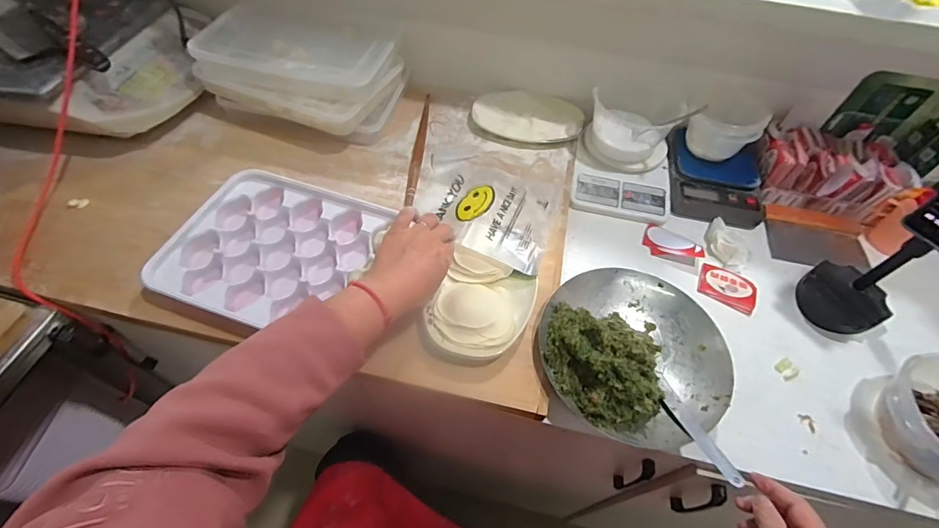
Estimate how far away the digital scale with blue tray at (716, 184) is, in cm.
71.3
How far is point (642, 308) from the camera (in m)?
0.480
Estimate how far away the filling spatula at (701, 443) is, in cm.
44.8
